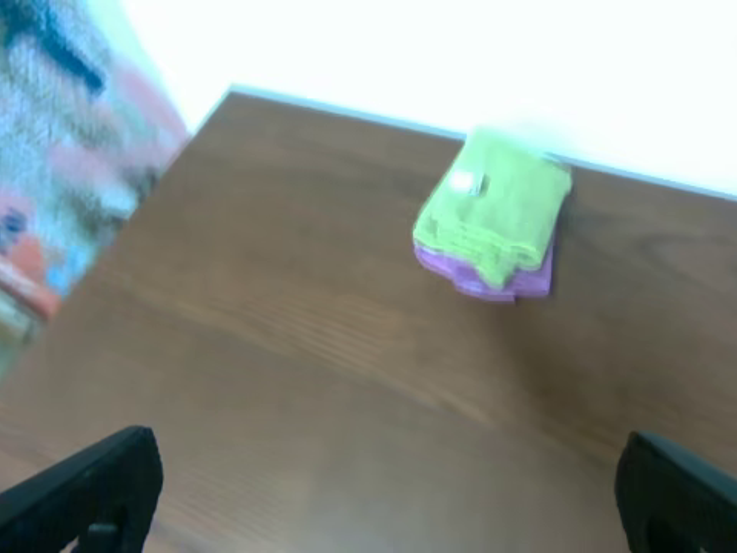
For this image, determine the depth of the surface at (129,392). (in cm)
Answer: about 52.6 cm
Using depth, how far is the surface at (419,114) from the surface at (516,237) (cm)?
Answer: about 30.7 cm
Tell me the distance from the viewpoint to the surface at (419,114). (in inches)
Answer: about 27.5 in
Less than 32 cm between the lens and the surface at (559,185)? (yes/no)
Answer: no
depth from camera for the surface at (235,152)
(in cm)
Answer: about 69.7 cm
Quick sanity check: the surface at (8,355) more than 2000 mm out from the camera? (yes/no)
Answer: no
